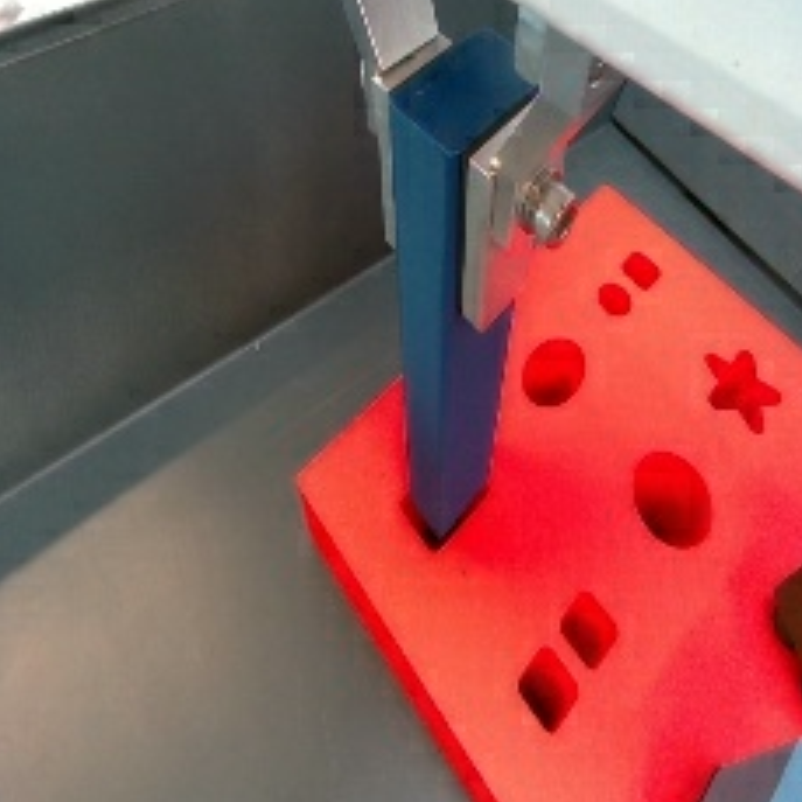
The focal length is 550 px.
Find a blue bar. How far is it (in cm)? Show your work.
Location: (453, 372)
Endpoints: (462, 43), (462, 516)
Size in pixels = 516 - 43 = 473 px
True size: about 14.7 cm
Depth = focal length * true size / size in pixels = 550 * 14.7 / 473 = 17.1 cm
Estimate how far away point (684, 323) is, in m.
0.288
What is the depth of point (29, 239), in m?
0.240
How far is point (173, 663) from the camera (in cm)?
25.0
